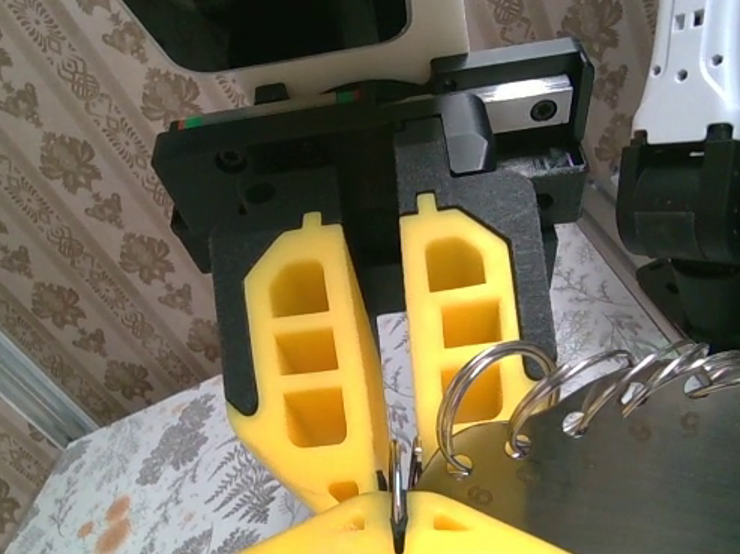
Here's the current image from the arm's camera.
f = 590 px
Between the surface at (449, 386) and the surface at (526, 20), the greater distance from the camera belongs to the surface at (526, 20).
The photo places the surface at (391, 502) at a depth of 8.4 cm.
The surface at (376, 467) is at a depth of 9.8 cm.
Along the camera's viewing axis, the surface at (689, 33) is 32.4 cm out.
